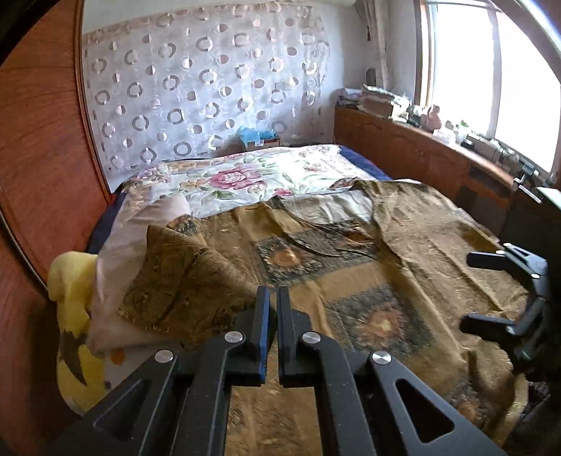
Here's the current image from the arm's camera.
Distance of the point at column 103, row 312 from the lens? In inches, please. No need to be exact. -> 7 inches
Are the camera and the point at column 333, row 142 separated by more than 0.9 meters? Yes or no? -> Yes
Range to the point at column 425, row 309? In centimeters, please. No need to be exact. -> 21 centimeters
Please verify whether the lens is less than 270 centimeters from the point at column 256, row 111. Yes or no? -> Yes
